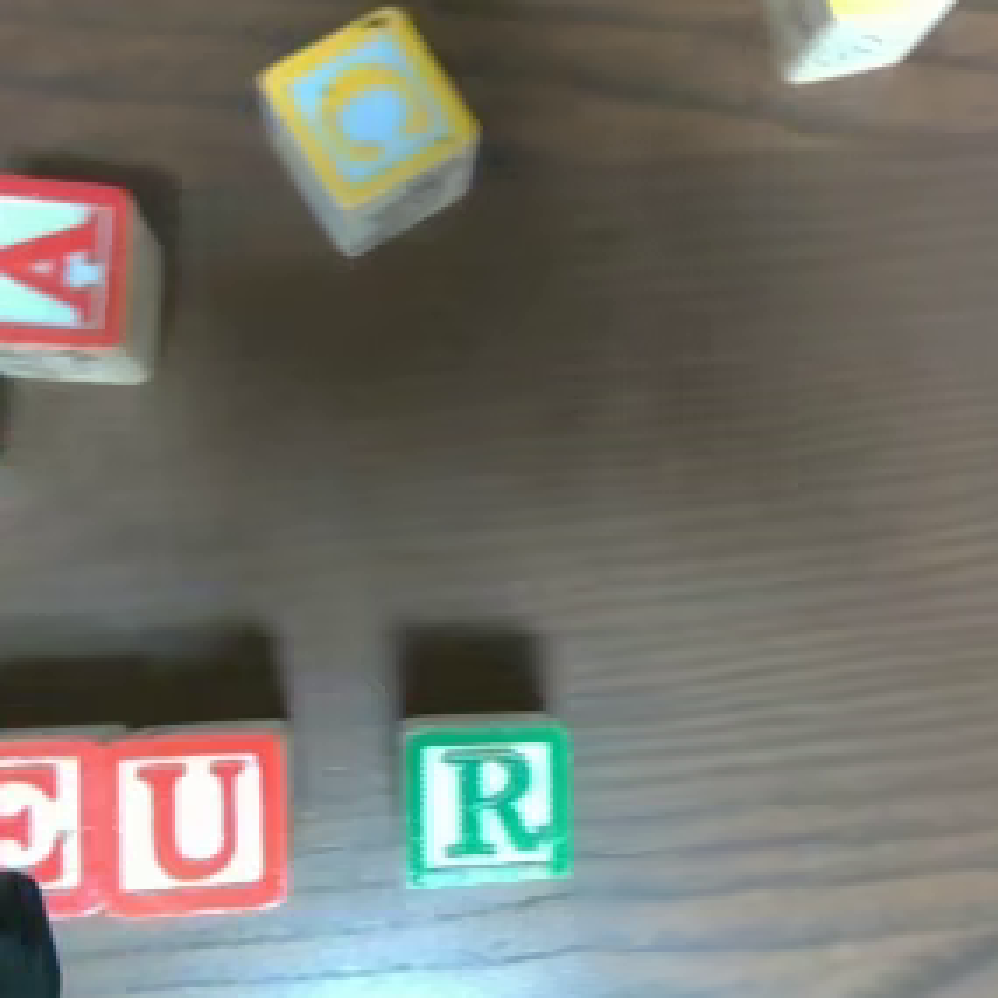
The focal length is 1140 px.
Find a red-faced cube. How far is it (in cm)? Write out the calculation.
Pixel: (50, 299)
Edge pixels: (45, 376), (58, 180)
Size in the image = sqrt((58 - 45)^2 + (376 - 180)^2) = 196 px
Actual size: about 3.5 cm
Distance = focal length * actual size / size in the image = 1140 * 3.5 / 196 = 20.4 cm
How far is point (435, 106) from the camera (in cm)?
21.1
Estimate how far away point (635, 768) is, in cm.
24.0
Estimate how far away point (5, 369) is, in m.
0.214
